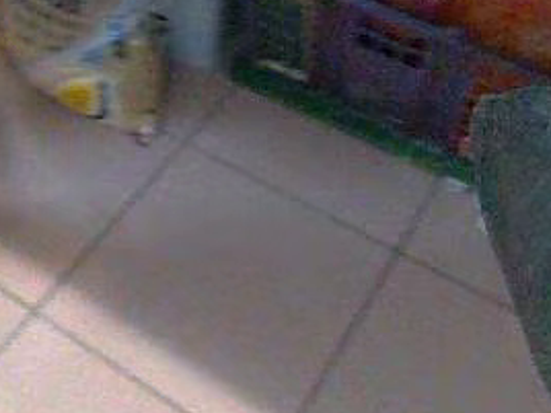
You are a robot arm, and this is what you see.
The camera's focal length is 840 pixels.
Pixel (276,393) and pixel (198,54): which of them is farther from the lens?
Pixel (198,54)
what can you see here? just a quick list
tiled floor, printed bag, colorful box or crate, grey-green object
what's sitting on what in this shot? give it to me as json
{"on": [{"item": "printed bag", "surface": "tiled floor"}, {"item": "purple and green box-like object", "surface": "tiled floor"}]}
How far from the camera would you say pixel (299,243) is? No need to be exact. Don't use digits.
Nine hundred twenty-four millimetres
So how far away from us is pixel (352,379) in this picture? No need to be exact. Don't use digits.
Eight hundred forty-one millimetres
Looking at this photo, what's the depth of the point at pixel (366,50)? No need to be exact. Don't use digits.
Nine hundred twenty-nine millimetres
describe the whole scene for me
it's a blurry, grainy view looking down at a floor of pinkish-beige tiles with darker grout lines. a printed bag with a yellow patch is at the top left, and a purple, green and orange box-like thing is at the top right, with something grey-green along the right edge. a brighter patch of light falls across the bottom left.
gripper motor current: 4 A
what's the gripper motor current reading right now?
4 A
